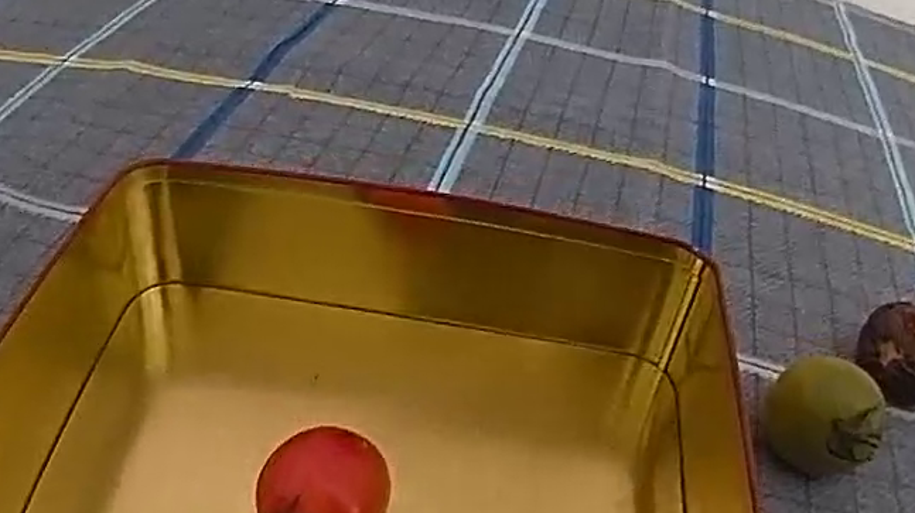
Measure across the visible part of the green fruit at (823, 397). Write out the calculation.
Physical size ~ 3.5 cm
Edges: (823, 355), (823, 475)
Apparent size = 475 - 355 = 120 px
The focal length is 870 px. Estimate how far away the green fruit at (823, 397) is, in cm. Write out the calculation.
Depth = focal length * physical size / apparent size = 870 * 3.5 / 120 = 25.4 cm
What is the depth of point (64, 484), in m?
0.201
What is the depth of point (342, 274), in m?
0.256
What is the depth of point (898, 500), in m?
0.261
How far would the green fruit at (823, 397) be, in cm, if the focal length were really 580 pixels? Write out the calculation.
Depth = focal length * physical size / apparent size = 580 * 3.5 / 120 = 16.9 cm
